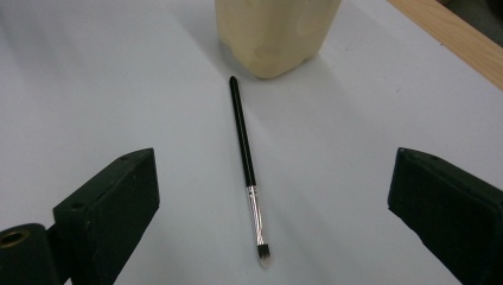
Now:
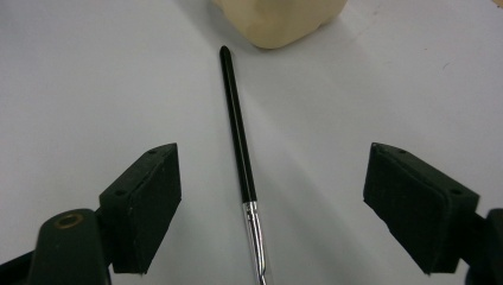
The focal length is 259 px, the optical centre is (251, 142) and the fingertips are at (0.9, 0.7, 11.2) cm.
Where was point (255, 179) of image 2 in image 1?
[255, 171]
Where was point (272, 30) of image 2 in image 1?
[268, 63]
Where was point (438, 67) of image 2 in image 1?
[394, 91]
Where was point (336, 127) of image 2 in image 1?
[318, 137]
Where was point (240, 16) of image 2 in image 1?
[243, 53]
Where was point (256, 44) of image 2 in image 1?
[257, 75]
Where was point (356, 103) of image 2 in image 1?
[333, 119]
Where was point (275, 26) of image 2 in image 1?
[270, 64]
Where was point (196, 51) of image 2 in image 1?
[212, 80]
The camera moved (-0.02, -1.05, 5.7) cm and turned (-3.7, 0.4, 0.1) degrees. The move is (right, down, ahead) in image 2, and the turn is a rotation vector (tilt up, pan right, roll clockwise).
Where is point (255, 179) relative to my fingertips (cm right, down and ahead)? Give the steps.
Same point in image 1: (255, 171)
Lens distortion: small
Without the rotation = (255, 171) rotated by (3.7, -0.4, -0.1) degrees = (253, 154)
Disparity in y = 154 − 179 = -25 px
Pixels from centre = 154 − 142 = 12 px
Depth = (focal length × move down − pixels from centre × move ahead) ÷ disparity = (259 × (-1.05) − 12 × 5.7) ÷ (-25) = (-271.95 − 68.4) ÷ (-25) = -340.35 ÷ (-25) = 13.6 cm
Right of the camera = (x − centre x) × depth ÷ focal length = (255 − 251) × 13.6 ÷ 259 = 0.2 cm
Down from the camera = (y − centre y) × depth ÷ focal length = (179 − 142) × 13.6 ÷ 259 = 1.9 cm
From the fingertips = (right, down, depth) − fingertips = (0.2, 1.9, 13.6) − (0.9, 0.7, 11.2) = (-0.7, 1.2, 2.4) cm
If I closed now, would that point be between the fingertips? no
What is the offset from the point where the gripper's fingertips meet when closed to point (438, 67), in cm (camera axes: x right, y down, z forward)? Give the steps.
Same point in image 1: (394, 91)
Lens distortion: small
Without the rotation = (394, 91) rotated by (3.7, -0.4, -0.1) degrees = (394, 73)
Disparity in x = 394 − 438 = -44 px
Pixels from centre = 394 − 251 = 143 px
Depth = (focal length × move right − pixels from centre × move ahead) ÷ disparity = (259 × (-0.02) − 143 × 5.7) ÷ (-44) = (-5.18 − 815.1) ÷ (-44) = -820.28 ÷ (-44) = 18.6 cm
Right of the camera ≈ 13.6 cm
Down from the camera ≈ -5.5 cm
From the fingertips = (right, down, depth) − fingertips = (13.6, -5.5, 18.6) − (0.9, 0.7, 11.2) = (12.7, -6.2, 7.4) cm
If I closed now, would that point be between the fingertips? no
